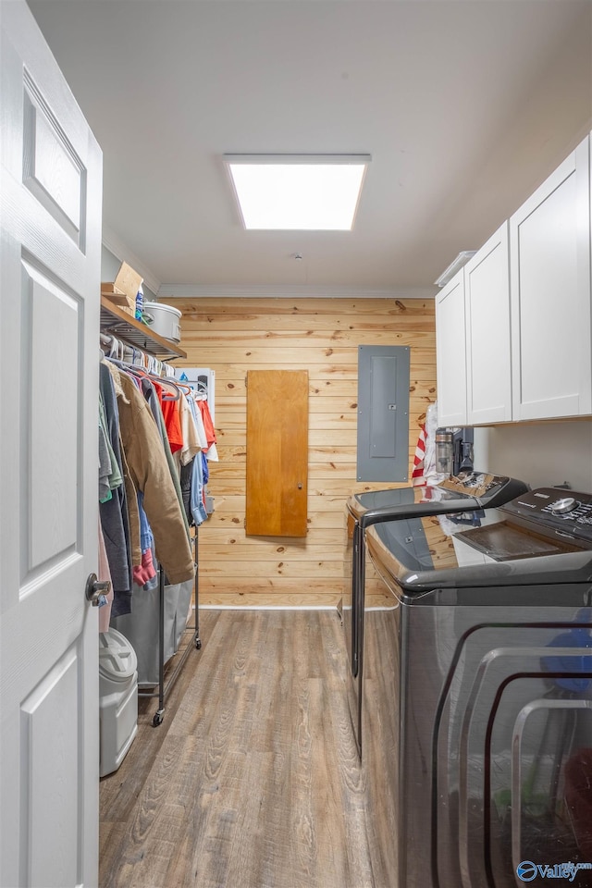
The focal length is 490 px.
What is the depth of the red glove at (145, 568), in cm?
178.4
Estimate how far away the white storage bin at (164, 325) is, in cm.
256.1
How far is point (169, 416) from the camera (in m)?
2.283
